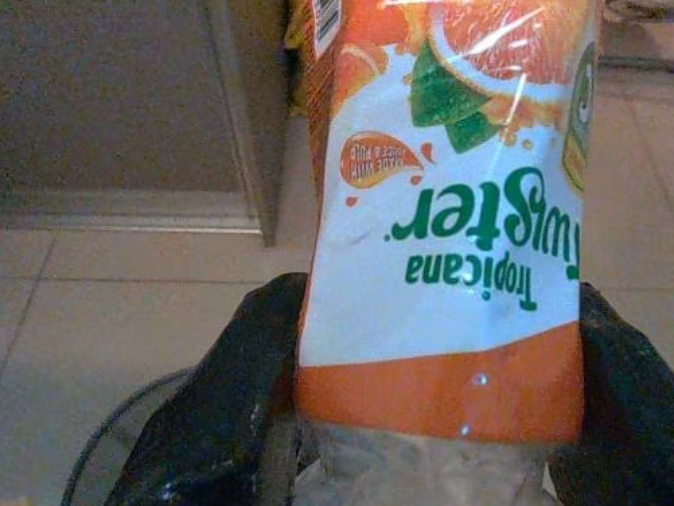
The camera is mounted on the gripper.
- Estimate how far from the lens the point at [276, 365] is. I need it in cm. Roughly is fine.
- approx. 7 cm
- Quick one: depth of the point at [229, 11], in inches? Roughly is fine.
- approx. 26 in
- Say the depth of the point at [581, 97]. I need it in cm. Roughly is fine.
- approx. 7 cm
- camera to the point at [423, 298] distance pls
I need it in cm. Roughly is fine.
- approx. 6 cm
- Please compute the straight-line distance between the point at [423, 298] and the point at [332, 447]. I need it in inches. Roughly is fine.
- approx. 1 in
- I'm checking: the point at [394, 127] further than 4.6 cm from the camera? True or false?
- true
